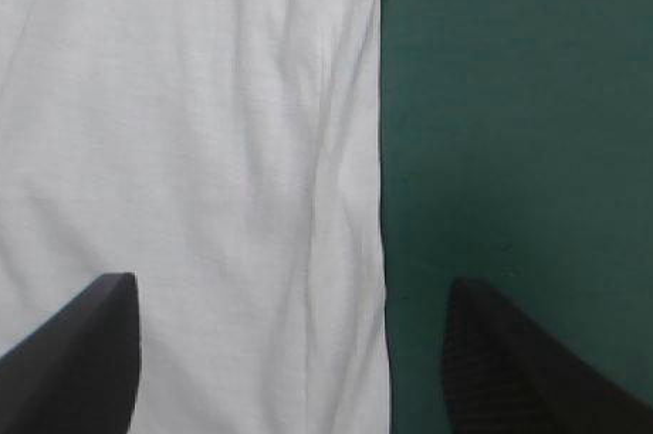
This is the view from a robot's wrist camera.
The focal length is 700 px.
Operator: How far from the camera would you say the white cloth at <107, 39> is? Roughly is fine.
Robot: 321 mm
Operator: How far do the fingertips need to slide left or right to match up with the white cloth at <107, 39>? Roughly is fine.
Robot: left: 83 mm
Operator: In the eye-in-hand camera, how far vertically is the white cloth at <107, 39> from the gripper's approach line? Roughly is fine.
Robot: up: 4 mm
